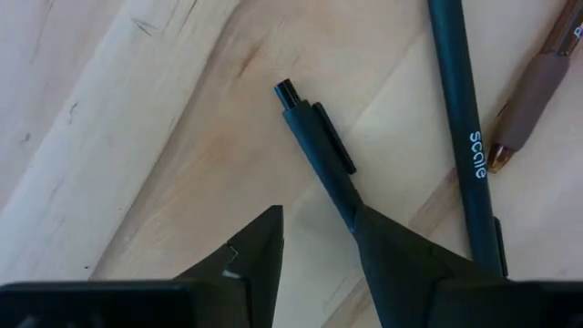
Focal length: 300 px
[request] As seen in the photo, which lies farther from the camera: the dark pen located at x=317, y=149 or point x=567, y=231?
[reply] point x=567, y=231
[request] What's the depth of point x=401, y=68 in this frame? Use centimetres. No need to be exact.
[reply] 11 centimetres
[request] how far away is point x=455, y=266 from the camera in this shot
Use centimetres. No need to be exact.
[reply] 6 centimetres
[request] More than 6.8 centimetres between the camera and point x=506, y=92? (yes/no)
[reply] yes
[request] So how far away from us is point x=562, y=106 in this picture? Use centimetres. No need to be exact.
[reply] 12 centimetres
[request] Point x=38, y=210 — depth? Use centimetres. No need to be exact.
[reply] 11 centimetres
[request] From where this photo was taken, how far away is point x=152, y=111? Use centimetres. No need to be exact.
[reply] 11 centimetres
